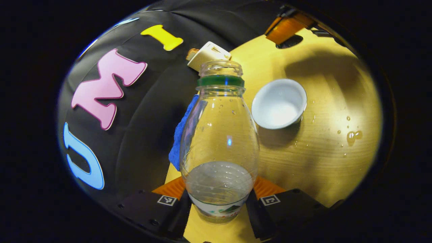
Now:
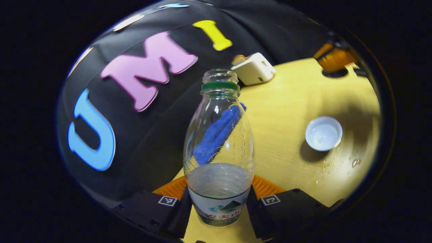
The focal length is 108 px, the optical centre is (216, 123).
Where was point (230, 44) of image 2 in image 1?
[181, 41]
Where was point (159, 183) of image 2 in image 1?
hidden
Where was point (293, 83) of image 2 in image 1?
[251, 64]
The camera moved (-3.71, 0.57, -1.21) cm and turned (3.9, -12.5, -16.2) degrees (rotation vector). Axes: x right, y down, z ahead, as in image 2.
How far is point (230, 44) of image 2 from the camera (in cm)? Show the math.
In image 1: (181, 41)
Lens distortion: too large to triangulate
Depth ~ 41.5 cm
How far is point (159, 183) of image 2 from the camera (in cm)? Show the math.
In image 1: hidden, so can't triangulate
Depth ~ 34.9 cm
